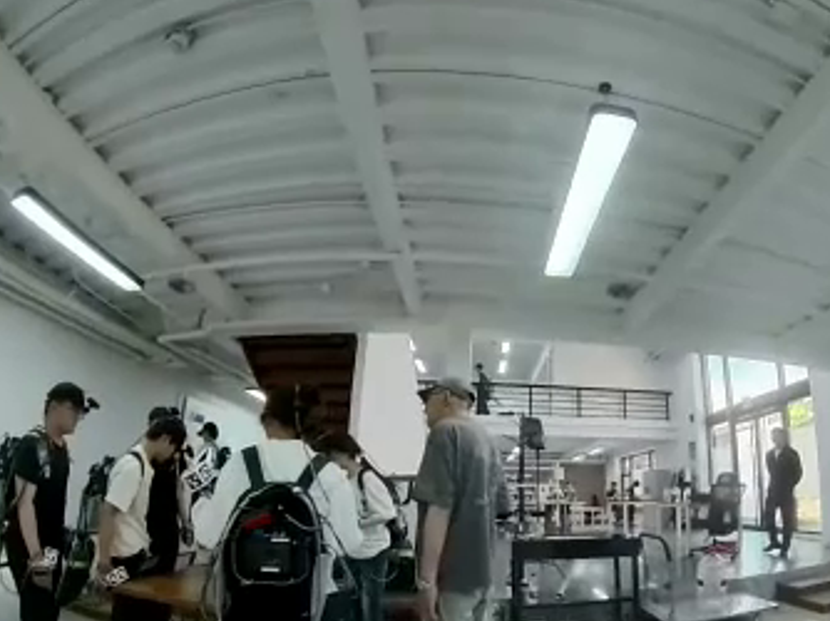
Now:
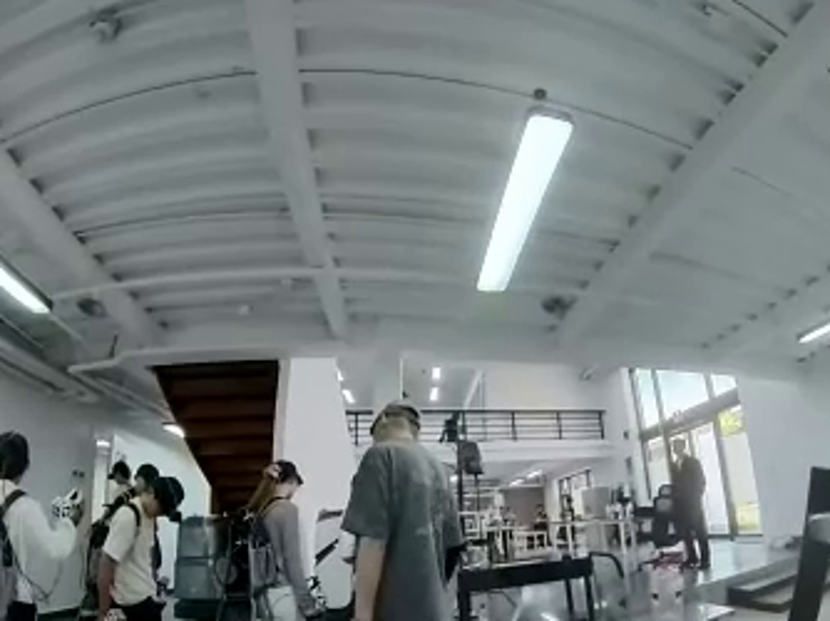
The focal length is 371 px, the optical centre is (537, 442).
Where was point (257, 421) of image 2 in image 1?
[336, 388]
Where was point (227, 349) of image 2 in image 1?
[308, 323]
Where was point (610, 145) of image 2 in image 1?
[676, 136]
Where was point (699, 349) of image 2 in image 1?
[769, 337]
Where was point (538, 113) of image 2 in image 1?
[602, 108]
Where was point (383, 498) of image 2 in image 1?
[450, 471]
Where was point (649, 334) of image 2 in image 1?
[717, 320]
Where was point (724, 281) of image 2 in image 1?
[795, 270]
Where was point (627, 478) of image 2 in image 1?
[689, 462]
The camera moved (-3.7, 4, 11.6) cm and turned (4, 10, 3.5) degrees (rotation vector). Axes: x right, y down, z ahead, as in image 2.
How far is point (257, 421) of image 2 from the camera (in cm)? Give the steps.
Same point in image 1: (336, 388)
Lens distortion: too large to triangulate
Depth by eye ≈ 331.4 cm
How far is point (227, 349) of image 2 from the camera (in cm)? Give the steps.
Same point in image 1: (308, 323)
Lens distortion: too large to triangulate
Depth by eye ≈ 245.8 cm
